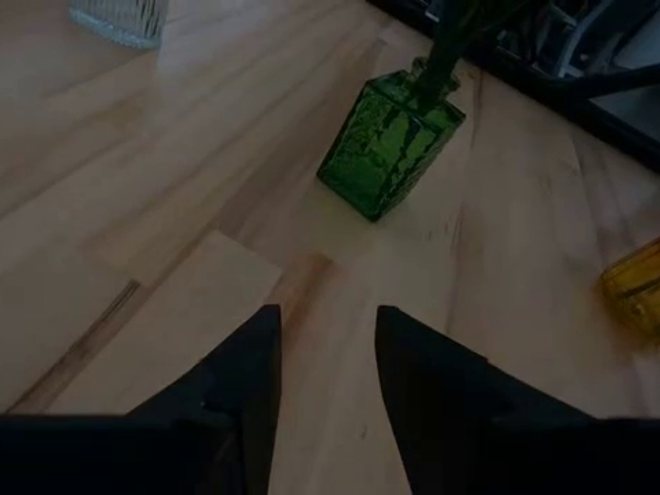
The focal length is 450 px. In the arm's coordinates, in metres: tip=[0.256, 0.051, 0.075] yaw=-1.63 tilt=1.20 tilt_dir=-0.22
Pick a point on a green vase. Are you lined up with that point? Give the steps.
Green vase: pixel (388, 138)
Where the gripper would land if lowered straight down: (234, 455)
Gap right in the image ≈ 0.057 m
Gap up in the image ≈ 0.168 m
Image right, in the arm's axes = (cos(yaw), sin(yaw)) = (cos(-1.63), sin(-1.63)) = (-0.059, -0.998)
Image up, in the arm's axes = (-sin(yaw), cos(yaw)) = (0.998, -0.059)
Move = gap right × image right + gap up × image up = 0.057 × (-0.059, -0.998) + 0.168 × (0.998, -0.059) = (0.164, -0.067) m
Target = tip + move = (0.256, 0.051) + (0.164, -0.067) = (0.420, -0.016) m
Length of the move = √(0.164² + (-0.067)²) = 0.177 m
Lined up (within 0.02 m)? 0.177 ≥ 0.02, so no
